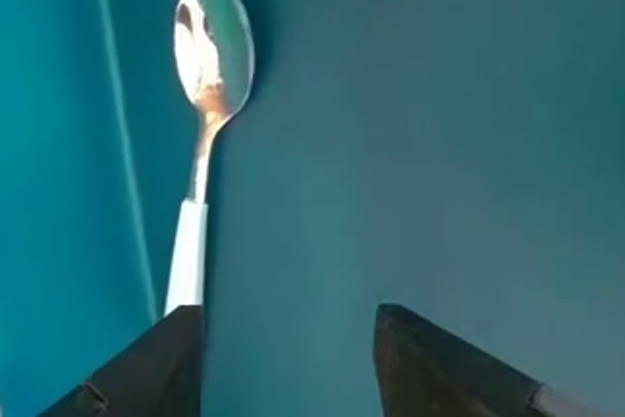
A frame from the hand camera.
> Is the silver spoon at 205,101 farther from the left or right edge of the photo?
right
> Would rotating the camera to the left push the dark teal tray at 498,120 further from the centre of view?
yes
